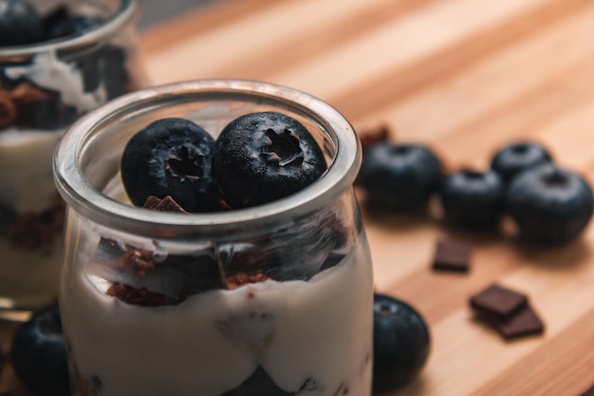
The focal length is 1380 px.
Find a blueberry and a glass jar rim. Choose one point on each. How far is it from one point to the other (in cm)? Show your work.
Blueberry: at (265, 159), depth ≈ 24.3 cm
Glass jar rim: at (201, 221), depth ≈ 22.4 cm
Difference in the image plane ≈ 1.5 cm
Depth difference = 24.3 − 22.4 = 1.9 cm
Straight-line distance = √(difference in the image plane² + depth difference²) = √(1.5² + 1.9²) = 2.4 cm
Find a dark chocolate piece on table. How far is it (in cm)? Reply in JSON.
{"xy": [498, 301], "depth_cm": 31.5}
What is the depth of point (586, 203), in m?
0.341
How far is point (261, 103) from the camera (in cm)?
26.6
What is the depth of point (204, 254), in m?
0.228
